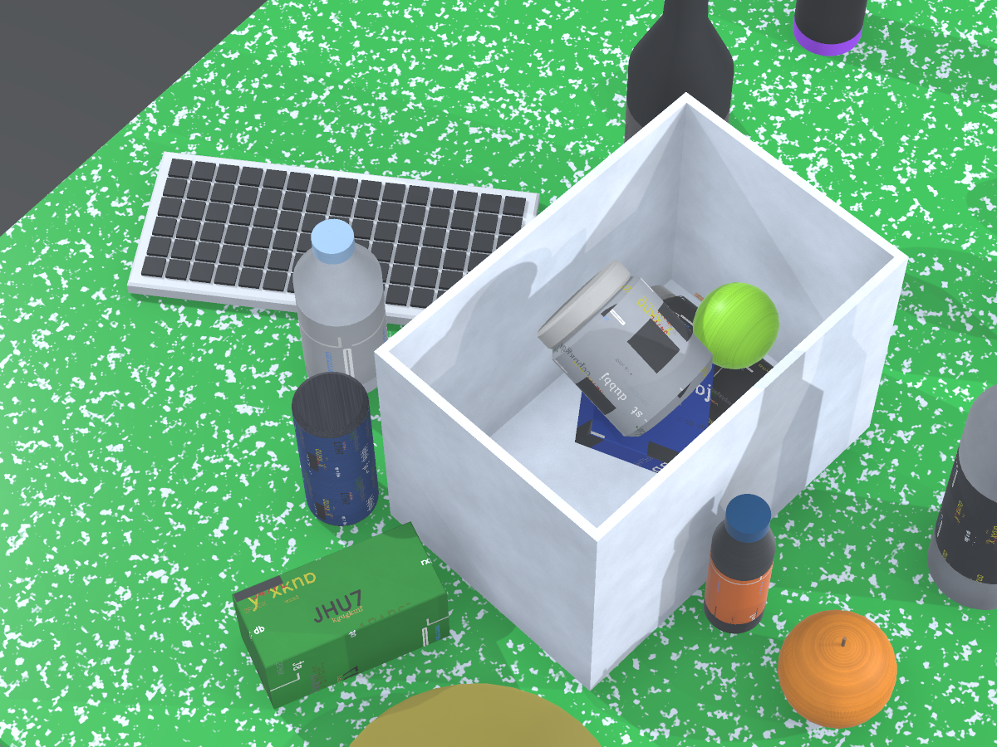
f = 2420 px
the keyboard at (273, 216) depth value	188 centimetres
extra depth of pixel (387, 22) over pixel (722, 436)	46 centimetres
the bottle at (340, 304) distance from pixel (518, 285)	14 centimetres
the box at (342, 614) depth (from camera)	164 centimetres
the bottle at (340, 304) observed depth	171 centimetres
